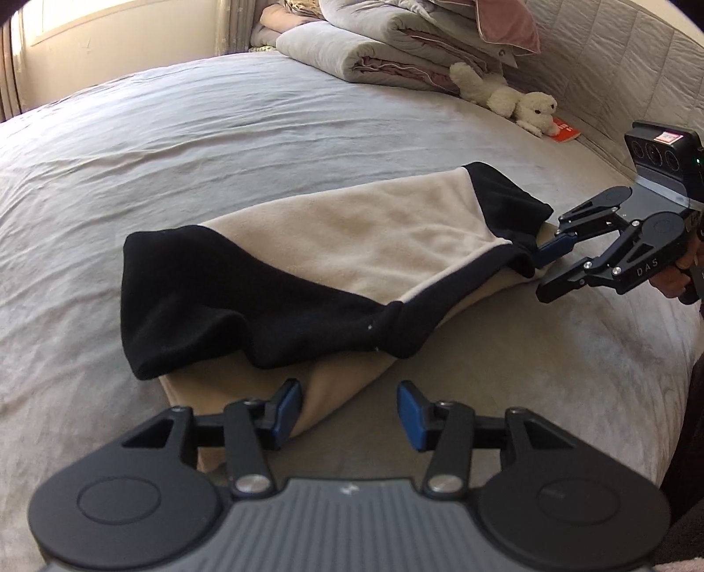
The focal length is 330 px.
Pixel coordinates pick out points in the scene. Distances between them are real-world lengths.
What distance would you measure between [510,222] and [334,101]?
0.457 metres

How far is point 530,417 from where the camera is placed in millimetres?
82

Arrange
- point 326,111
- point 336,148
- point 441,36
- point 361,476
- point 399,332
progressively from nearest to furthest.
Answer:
point 361,476 < point 399,332 < point 336,148 < point 326,111 < point 441,36

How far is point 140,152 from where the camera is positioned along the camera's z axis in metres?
0.336

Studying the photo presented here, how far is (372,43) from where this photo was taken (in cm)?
62.6

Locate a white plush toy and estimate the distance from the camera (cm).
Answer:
(506, 99), 66.0 cm

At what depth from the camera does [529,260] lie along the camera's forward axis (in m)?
0.226

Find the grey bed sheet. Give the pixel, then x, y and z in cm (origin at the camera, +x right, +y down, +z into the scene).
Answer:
(220,145), at (-16.7, -21.3, 36.5)

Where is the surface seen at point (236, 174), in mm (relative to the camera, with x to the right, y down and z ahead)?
(-122, -147, 319)

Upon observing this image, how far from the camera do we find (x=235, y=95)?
53.9 centimetres

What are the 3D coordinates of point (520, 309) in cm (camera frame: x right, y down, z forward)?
(13.6, 0.0, 23.6)

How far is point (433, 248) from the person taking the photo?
0.230 m

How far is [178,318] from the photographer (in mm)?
151

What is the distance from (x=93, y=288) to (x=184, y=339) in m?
0.129

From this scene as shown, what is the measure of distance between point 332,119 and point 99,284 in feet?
1.418

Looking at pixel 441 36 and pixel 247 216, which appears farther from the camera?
pixel 441 36

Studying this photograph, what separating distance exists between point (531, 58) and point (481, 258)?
44.43 inches

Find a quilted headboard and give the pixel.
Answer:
[616,66]

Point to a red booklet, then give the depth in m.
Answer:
[566, 130], 0.707 m

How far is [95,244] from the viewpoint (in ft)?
0.736

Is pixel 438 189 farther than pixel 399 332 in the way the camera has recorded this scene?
Yes
